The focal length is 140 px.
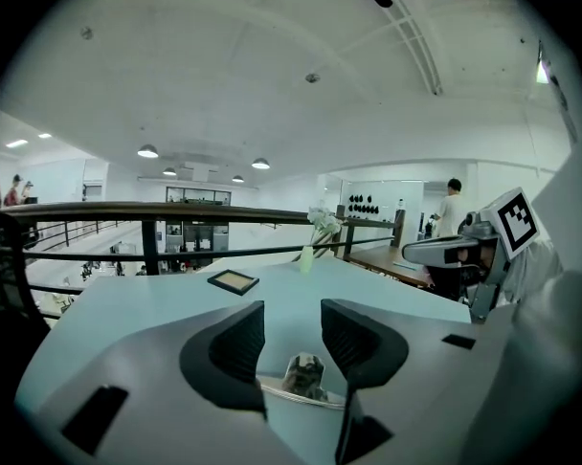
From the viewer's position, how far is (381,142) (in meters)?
2.237

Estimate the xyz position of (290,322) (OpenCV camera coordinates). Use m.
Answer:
(-0.002, 0.226, 0.326)

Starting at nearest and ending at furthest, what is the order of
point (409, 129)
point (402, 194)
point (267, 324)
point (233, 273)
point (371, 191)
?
point (267, 324) < point (233, 273) < point (409, 129) < point (402, 194) < point (371, 191)

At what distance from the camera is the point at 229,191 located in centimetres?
569.4

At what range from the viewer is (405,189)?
3479mm

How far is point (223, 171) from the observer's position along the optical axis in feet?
16.627

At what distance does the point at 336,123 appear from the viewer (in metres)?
2.777

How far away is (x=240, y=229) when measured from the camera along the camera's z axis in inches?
239.29

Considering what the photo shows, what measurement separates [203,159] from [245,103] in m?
2.833

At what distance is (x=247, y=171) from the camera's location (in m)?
5.501

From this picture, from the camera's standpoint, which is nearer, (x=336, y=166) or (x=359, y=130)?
(x=359, y=130)

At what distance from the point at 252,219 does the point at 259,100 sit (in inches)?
122.86

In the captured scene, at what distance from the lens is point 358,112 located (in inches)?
94.41

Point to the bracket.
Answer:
(304, 378)

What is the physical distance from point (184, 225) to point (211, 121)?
451.0cm

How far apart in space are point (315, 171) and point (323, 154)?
0.491 m

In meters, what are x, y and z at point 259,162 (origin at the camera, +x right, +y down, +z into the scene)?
(-0.834, -1.885, 3.600)

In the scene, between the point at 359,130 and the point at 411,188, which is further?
the point at 411,188
